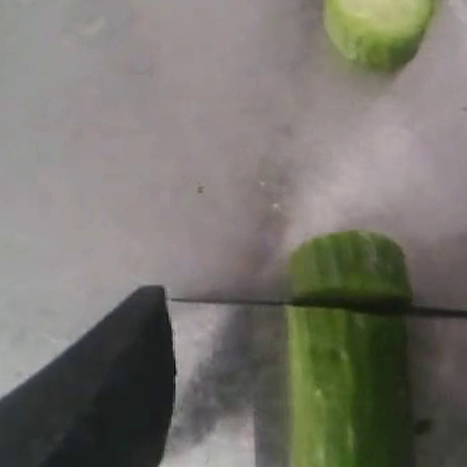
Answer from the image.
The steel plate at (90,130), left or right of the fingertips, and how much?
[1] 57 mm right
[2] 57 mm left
[2] 57 mm left
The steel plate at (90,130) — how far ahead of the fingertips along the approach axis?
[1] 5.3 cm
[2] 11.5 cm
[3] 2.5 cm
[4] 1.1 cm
[1] 5.3 cm
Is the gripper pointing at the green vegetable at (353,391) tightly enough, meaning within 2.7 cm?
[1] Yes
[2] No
[1] Yes
